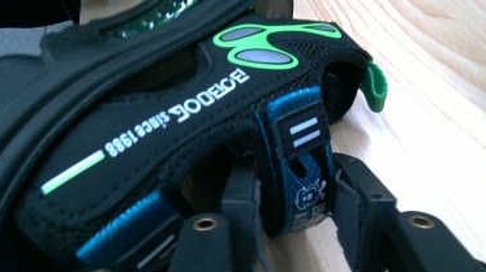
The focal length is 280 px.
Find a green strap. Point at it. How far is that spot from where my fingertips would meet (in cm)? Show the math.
Where the fingertips would meet: pixel (294, 177), depth ≈ 11.2 cm
Green strap: pixel (373, 86), depth ≈ 13.3 cm
Ahead = object depth − fingertip depth = 13.3 − 11.2 = 2.1 cm
Right of the fingertips ≈ 3.9 cm
Down from the fingertips ≈ -4.1 cm
Straight-line distance = √(ahead² + right² + down²) = √(2.1² + 3.9² + (-4.1)²) = 6.0 cm
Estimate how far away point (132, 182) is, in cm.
6.8
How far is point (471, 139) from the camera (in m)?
0.15
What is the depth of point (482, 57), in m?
0.17
